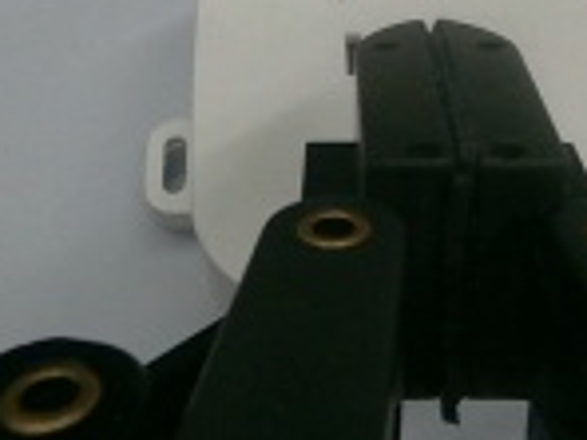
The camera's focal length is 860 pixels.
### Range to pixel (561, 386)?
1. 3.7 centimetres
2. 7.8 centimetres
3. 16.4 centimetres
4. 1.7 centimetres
2. 7.8 centimetres

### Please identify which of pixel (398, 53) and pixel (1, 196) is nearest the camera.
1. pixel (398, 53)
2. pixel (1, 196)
1. pixel (398, 53)

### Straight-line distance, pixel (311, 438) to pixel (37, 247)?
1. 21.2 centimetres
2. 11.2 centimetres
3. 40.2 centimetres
2. 11.2 centimetres

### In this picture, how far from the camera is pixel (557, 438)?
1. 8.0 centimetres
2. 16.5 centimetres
1. 8.0 centimetres

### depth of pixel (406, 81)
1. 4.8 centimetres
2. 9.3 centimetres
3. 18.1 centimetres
2. 9.3 centimetres

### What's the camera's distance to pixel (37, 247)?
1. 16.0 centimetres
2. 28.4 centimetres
1. 16.0 centimetres

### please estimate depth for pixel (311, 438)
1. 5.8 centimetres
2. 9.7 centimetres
1. 5.8 centimetres

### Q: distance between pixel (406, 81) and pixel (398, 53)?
0.7 centimetres.

